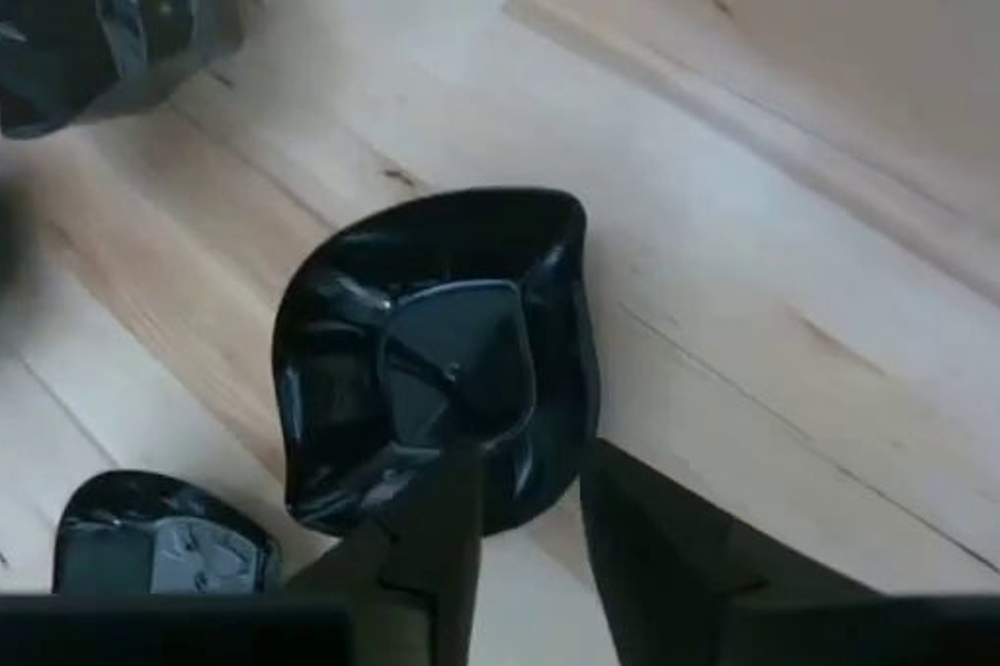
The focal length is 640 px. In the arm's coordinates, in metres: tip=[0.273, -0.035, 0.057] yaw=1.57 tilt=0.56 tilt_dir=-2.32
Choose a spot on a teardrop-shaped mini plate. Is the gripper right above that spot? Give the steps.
Teardrop-shaped mini plate: pixel (434, 352)
Going straight down, the gripper lands at: (608, 428)
Gap right in the image ≈ -0.037 m
Gap up in the image ≈ 0.020 m
Image right, in the arm's axes = (cos(yaw), sin(yaw)) = (cos(1.57), sin(1.57)) = (0.001, 1.000)
Image up, in the arm's axes = (-sin(yaw), cos(yaw)) = (-1.000, 0.001)
Move = gap right · image right + gap up · image up = -0.037 · (0.001, 1.000) + 0.020 · (-1.000, 0.001) = (-0.020, -0.037) m
Target = tip + move = (0.273, -0.035) + (-0.020, -0.037) = (0.253, -0.072) m
Distance to move = √((-0.020)² + (-0.037)²) = 0.042 m
Lined up (within 0.02 m)? 0.042 ≥ 0.02, so no
